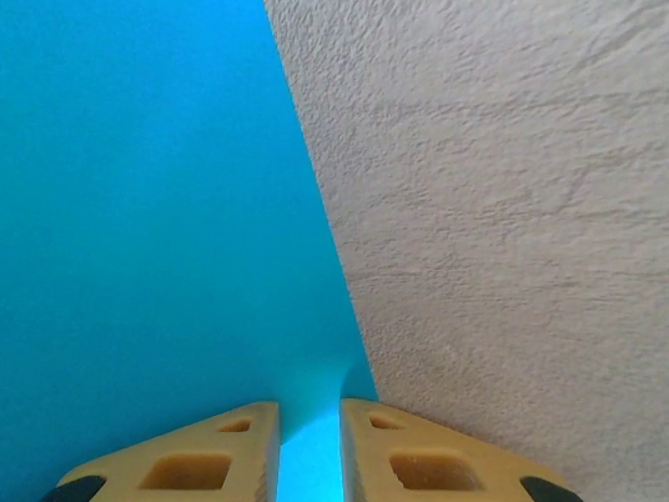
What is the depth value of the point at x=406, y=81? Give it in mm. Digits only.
57

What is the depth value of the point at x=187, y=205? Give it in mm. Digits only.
76

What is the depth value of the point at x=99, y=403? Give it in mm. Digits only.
77

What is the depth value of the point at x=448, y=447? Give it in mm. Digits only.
73

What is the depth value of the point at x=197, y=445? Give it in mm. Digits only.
72

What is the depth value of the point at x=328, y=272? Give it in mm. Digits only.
78

